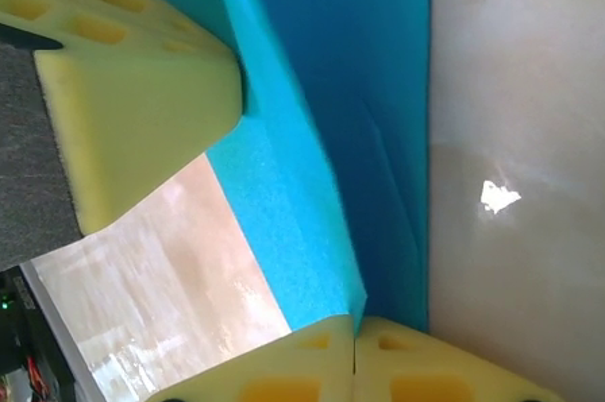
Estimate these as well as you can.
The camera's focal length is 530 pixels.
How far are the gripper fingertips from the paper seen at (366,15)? I'd put it at 5.6 centimeters.
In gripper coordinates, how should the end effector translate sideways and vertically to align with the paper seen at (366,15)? Move the gripper 0.1 centimeters right and 5.5 centimeters up.
